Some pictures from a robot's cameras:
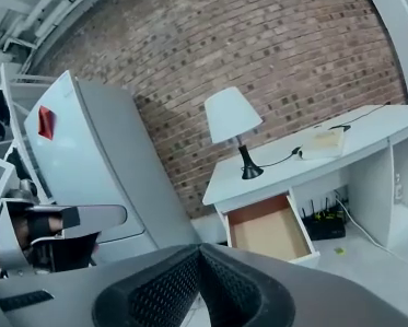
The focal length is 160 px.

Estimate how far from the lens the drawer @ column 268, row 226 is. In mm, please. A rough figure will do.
As far as I can tell, the drawer @ column 268, row 226 is 692 mm from the camera.
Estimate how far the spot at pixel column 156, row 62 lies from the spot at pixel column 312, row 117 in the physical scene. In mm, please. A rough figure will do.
As the crow flies, the spot at pixel column 312, row 117 to the spot at pixel column 156, row 62 is 1184 mm.
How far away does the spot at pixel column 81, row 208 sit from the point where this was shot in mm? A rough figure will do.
Along the camera's viewing axis, the spot at pixel column 81, row 208 is 145 mm out.
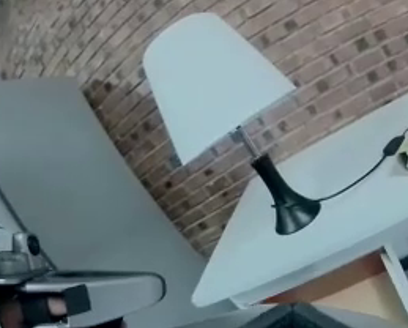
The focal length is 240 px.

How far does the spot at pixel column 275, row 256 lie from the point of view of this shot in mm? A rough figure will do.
The spot at pixel column 275, row 256 appears at a camera distance of 357 mm.
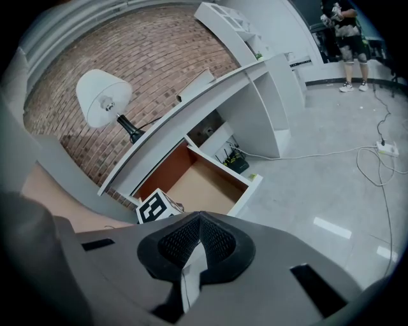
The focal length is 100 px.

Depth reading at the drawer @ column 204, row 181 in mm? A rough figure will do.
The drawer @ column 204, row 181 has a depth from the camera of 374 mm.
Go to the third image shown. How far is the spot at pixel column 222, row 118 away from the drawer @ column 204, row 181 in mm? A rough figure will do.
Straight-line distance, the spot at pixel column 222, row 118 to the drawer @ column 204, row 181: 759 mm.
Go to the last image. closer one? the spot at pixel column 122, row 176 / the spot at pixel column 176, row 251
Of the spot at pixel column 176, row 251 and the spot at pixel column 122, row 176, the one nearer the lens is the spot at pixel column 176, row 251.
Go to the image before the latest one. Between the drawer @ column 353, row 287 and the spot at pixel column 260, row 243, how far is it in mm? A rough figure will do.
The straight-line distance between the spot at pixel column 260, row 243 and the drawer @ column 353, row 287 is 239 mm.
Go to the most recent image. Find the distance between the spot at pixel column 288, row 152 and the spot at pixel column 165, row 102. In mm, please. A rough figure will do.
As the crow flies, the spot at pixel column 288, row 152 to the spot at pixel column 165, row 102 is 1166 mm.
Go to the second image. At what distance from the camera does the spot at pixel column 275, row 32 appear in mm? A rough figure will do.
From the lens, the spot at pixel column 275, row 32 is about 746 mm away.
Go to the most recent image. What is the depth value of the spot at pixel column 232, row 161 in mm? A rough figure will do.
The spot at pixel column 232, row 161 is at a depth of 1033 mm.
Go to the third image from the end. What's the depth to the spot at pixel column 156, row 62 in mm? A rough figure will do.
The spot at pixel column 156, row 62 appears at a camera distance of 1076 mm.
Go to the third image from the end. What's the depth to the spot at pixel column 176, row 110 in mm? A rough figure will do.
Looking through the camera, the spot at pixel column 176, row 110 is about 1152 mm away.
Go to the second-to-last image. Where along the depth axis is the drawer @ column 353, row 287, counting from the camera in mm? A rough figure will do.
The picture puts the drawer @ column 353, row 287 at a depth of 399 mm.
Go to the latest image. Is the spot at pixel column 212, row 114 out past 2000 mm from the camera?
No
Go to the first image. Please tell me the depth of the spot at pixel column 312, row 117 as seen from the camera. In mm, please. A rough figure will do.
The spot at pixel column 312, row 117 sits 1016 mm from the camera.
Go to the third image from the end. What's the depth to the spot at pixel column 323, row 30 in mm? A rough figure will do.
Relative to the camera, the spot at pixel column 323, row 30 sits at a depth of 835 mm.
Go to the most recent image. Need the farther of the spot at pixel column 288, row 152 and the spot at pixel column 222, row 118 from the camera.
Of the spot at pixel column 288, row 152 and the spot at pixel column 222, row 118, the more distant from the viewpoint is the spot at pixel column 222, row 118.
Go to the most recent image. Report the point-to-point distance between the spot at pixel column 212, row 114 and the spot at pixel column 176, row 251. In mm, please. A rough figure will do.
distance from the spot at pixel column 212, row 114 to the spot at pixel column 176, row 251 is roughly 1061 mm
